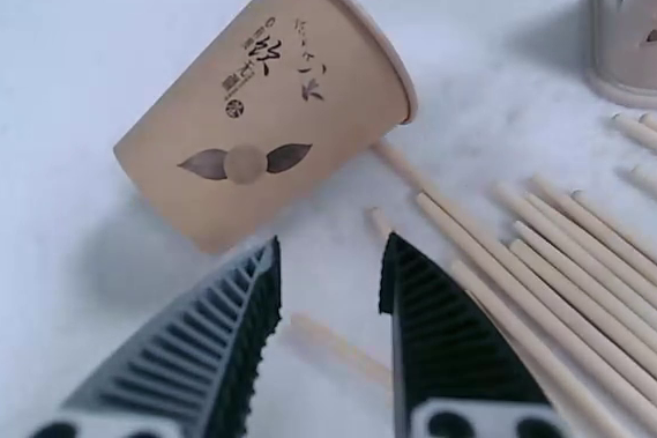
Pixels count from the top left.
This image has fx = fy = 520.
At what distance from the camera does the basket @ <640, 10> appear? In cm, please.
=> 15.3 centimeters
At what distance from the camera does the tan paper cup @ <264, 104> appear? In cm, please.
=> 14.1 centimeters
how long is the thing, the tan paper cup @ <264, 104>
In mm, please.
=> 77 millimeters
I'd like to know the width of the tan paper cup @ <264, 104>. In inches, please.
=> 2.1 inches
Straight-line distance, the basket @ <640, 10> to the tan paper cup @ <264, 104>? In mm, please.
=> 113 millimeters
